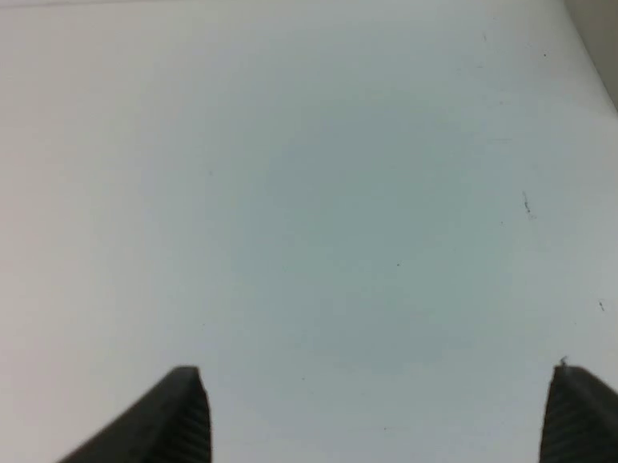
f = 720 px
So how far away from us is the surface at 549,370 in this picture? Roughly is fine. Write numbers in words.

Two hundred eighty-six millimetres

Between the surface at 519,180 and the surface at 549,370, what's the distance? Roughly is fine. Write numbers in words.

One hundred twenty-eight millimetres

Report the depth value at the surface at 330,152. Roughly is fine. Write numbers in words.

Four hundred eleven millimetres

